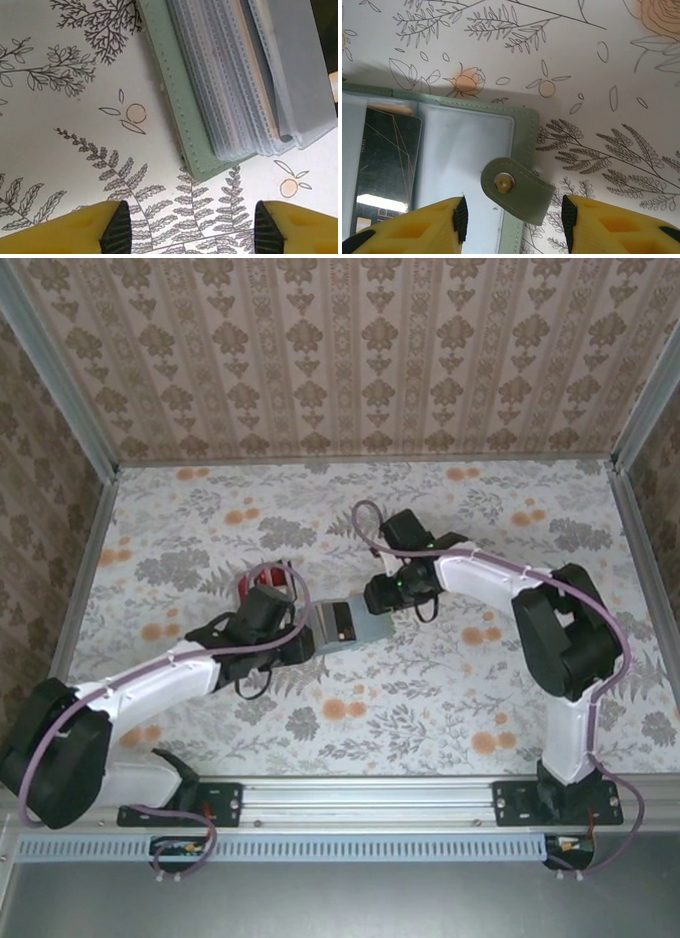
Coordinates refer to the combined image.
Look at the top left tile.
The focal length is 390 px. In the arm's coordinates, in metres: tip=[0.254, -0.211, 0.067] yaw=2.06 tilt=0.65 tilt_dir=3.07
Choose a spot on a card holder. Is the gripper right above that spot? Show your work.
Card holder: at (165, 29)
Where the gripper would land: (137, 181)
Error right in the image ≈ 0.010 m
Error up in the image ≈ 0.057 m
Image right, in the arm's axes = (cos(yaw), sin(yaw)) = (cos(2.06), sin(2.06)) = (-0.470, 0.883)
Image up, in the arm's axes = (-sin(yaw), cos(yaw)) = (-0.883, -0.470)
Move = error right · image right + error up · image up = 0.010 · (-0.470, 0.883) + 0.057 · (-0.883, -0.470) = (-0.055, -0.018) m
Target = tip + move = (0.254, -0.211) + (-0.055, -0.018) = (0.199, -0.229) m
Distance to move = √((-0.055)² + (-0.018)²) = 0.058 m
Lined up (within 0.02 m)? 0.058 ≥ 0.02, so no
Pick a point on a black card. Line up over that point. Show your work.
Black card: at (327, 4)
Where the gripper would land: (137, 181)
Error right in the image ≈ 0.068 m
Error up in the image ≈ 0.066 m
Image right, in the arm's axes = (cos(yaw), sin(yaw)) = (cos(2.06), sin(2.06)) = (-0.470, 0.883)
Image up, in the arm's axes = (-sin(yaw), cos(yaw)) = (-0.883, -0.470)
Move = error right · image right + error up · image up = 0.068 · (-0.470, 0.883) + 0.066 · (-0.883, -0.470) = (-0.090, 0.029) m
Target = tip + move = (0.254, -0.211) + (-0.090, 0.029) = (0.164, -0.182) m
Distance to move = √((-0.090)² + 0.029²) = 0.095 m
Lined up before moving (within 0.02 m)? 0.095 ≥ 0.02, so no
